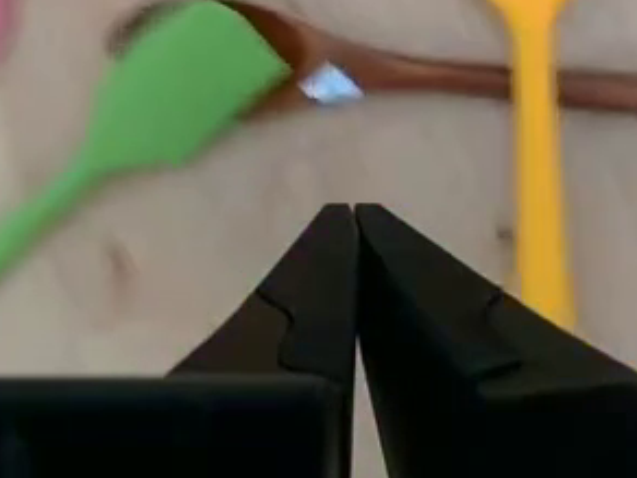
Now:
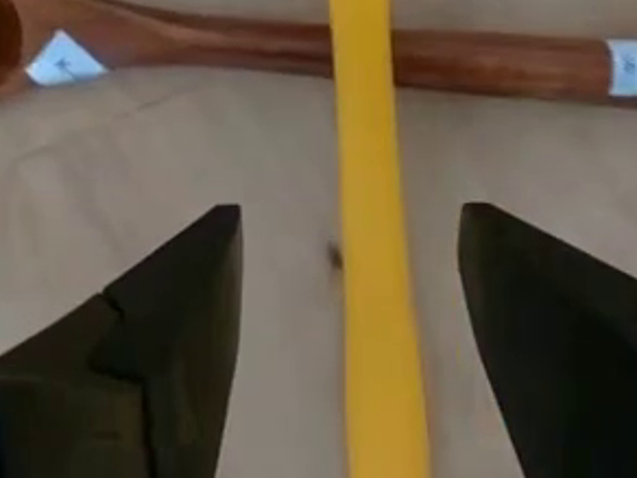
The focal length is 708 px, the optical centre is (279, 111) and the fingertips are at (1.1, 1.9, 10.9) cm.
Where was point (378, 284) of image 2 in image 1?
[545, 252]
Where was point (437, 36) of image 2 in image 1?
[584, 73]
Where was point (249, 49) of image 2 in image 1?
[455, 80]
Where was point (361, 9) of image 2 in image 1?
[534, 51]
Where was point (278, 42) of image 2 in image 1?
[474, 76]
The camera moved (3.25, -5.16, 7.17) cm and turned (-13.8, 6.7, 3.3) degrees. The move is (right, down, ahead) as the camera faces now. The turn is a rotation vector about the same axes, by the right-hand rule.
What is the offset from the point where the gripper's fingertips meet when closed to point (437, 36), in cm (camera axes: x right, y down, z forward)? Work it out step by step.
Same point in image 1: (584, 73)
Lens distortion: small
With the camera's turn undone = (584, 73) rotated by (13.8, -6.7, -3.3) degrees = (494, -114)
Parallax in y = -114 - 36 = -150 px
Pixels from centre = -114 - 111 = -225 px
Depth = (focal length × move down - pixels from centre × move ahead) / parallax = (708 × (-5.16) - (-225) × 7.17) / (-150) = (-3653.28 - (-1613.25)) / (-150) = -2040.03 / (-150) = 13.6 cm
Right of the camera = (x - centre x) × depth / focal length = (437 - 279) × 13.6 / 708 = 3.0 cm
Down from the camera = (y - centre y) × depth / focal length = (36 - 111) × 13.6 / 708 = -1.4 cm
Offset = (right, down, depth) - fingertips = (3.0, -1.4, 13.6) - (1.1, 1.9, 10.9) = (1.9, -3.3, 2.7) cm
Would closing now pinch that exact spot? no
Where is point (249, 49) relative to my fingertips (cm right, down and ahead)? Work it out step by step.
Same point in image 1: (455, 80)
Lens distortion: small
With the camera's turn undone = (455, 80) rotated by (13.8, -6.7, -3.3) degrees = (367, -102)
Parallax in y = -102 - 49 = -151 px
Pixels from centre = -102 - 111 = -213 px
Depth = (focal length × move down - pixels from centre × move ahead) / parallax = (708 × (-5.16) - (-213) × 7.17) / (-151) = (-3653.28 - (-1527.21)) / (-151) = -2126.07 / (-151) = 14.1 cm
Right of the camera = (x - centre x) × depth / focal length = (249 - 279) × 14.1 / 708 = -0.6 cm
Down from the camera = (y - centre y) × depth / focal length = (49 - 111) × 14.1 / 708 = -1.2 cm
Offset = (right, down, depth) - fingertips = (-0.6, -1.2, 14.1) - (1.1, 1.9, 10.9) = (-1.7, -3.1, 3.2) cm
Would closing now pinch that exact spot? no
